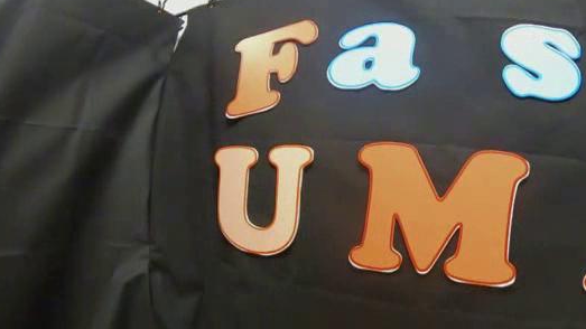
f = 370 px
(1) Would you say the surface at (310, 78) sits under 0.59 metres away from the camera?
Solution: no
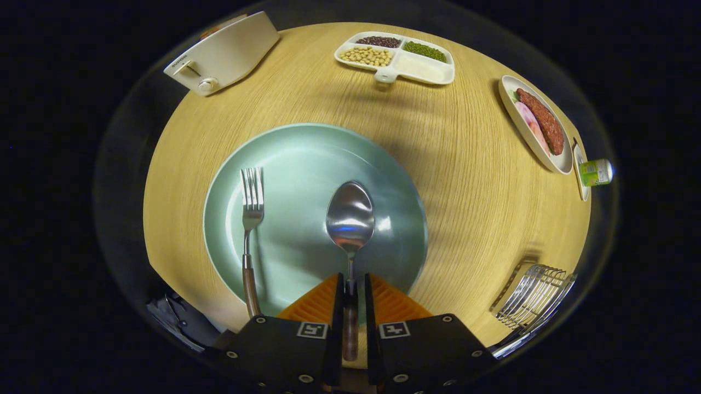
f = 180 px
(2) Would you say the pale green plate near (306, 158) sits under 0.08 metres away from the camera?
Solution: no
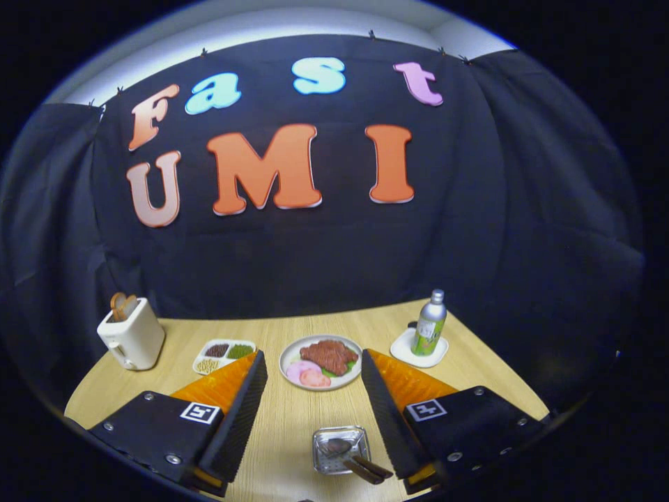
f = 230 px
(3) Would you say the counter near (286, 417) sits under 0.6 metres away from the camera?
Solution: yes
